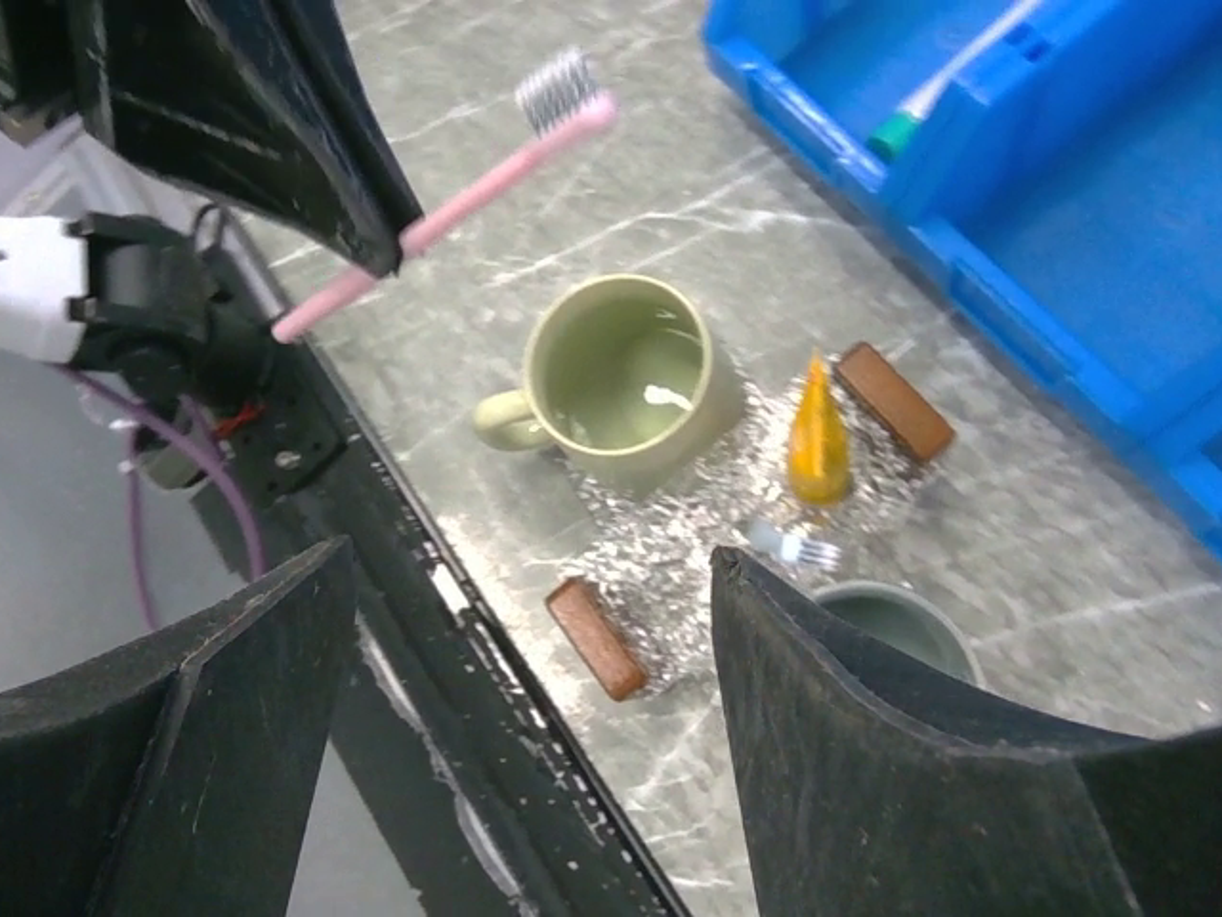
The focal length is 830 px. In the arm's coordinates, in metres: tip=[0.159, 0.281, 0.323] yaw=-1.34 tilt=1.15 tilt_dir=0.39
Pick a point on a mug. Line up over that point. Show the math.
Mug: at (631, 396)
Going straight down, the gripper lands at: (748, 630)
Gap right in the picture ≈ -0.059 m
Gap up in the picture ≈ 0.133 m
Picture right, in the arm's axes = (cos(yaw), sin(yaw)) = (cos(-1.34), sin(-1.34)) = (0.229, -0.973)
Picture up, in the arm's axes = (-sin(yaw), cos(yaw)) = (0.973, 0.229)
Move = gap right * picture right + gap up * picture up = -0.059 * (0.229, -0.973) + 0.133 * (0.973, 0.229) = (0.116, 0.088) m
New position = tip + move = (0.159, 0.281) + (0.116, 0.088) = (0.275, 0.369) m
Distance to move = sqrt(0.116^2 + 0.088^2) = 0.146 m
Already lined up (within 0.02 m)? 0.146 >= 0.02, so no
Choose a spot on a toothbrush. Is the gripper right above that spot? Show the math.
Toothbrush: at (569, 109)
Going straight down, the gripper lands at: (748, 630)
Gap right in the picture ≈ 0.004 m
Gap up in the picture ≈ 0.102 m
Picture right, in the arm's axes = (cos(yaw), sin(yaw)) = (cos(-1.34), sin(-1.34)) = (0.229, -0.973)
Picture up, in the arm's axes = (-sin(yaw), cos(yaw)) = (0.973, 0.229)
Move = gap right * picture right + gap up * picture up = 0.004 * (0.229, -0.973) + 0.102 * (0.973, 0.229) = (0.100, 0.019) m
New position = tip + move = (0.159, 0.281) + (0.100, 0.019) = (0.259, 0.300) m
Distance to move = sqrt(0.100^2 + 0.019^2) = 0.102 m
Lined up (within 0.02 m)? 0.102 >= 0.02, so no
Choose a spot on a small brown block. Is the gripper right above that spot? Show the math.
Small brown block: at (575, 602)
Going straight down, the gripper lands at: (748, 630)
Gap right in the picture ≈ -0.069 m
Gap up in the picture ≈ 0.010 m
Picture right, in the arm's axes = (cos(yaw), sin(yaw)) = (cos(-1.34), sin(-1.34)) = (0.229, -0.973)
Picture up, in the arm's axes = (-sin(yaw), cos(yaw)) = (0.973, 0.229)
Move = gap right * picture right + gap up * picture up = -0.069 * (0.229, -0.973) + 0.010 * (0.973, 0.229) = (-0.006, 0.069) m
New position = tip + move = (0.159, 0.281) + (-0.006, 0.069) = (0.153, 0.350) m
Distance to move = sqrt((-0.006)^2 + 0.069^2) = 0.069 m
Lined up (within 0.02 m)? 0.069 >= 0.02, so no
